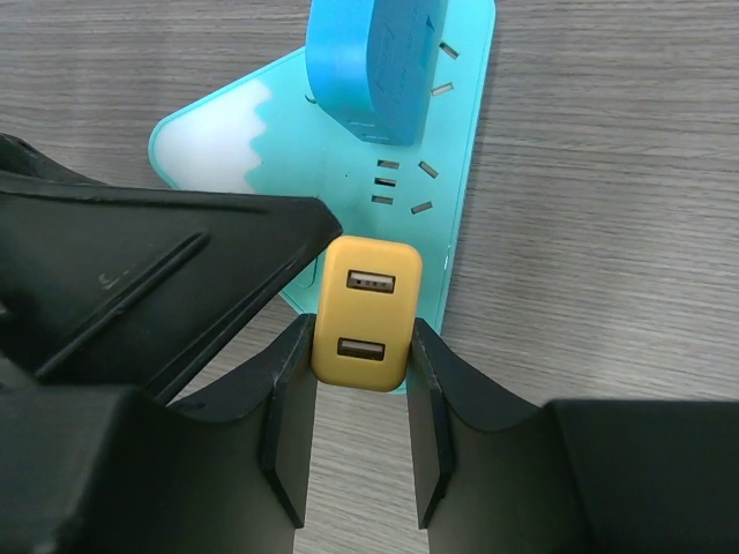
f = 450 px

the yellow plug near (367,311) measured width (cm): 2.5
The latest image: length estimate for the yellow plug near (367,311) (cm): 4.0
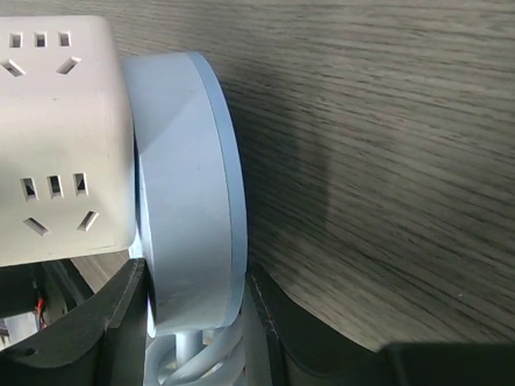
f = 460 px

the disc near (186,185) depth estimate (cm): 12.3
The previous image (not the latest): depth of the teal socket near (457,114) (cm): 15.5
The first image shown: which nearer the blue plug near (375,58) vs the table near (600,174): blue plug
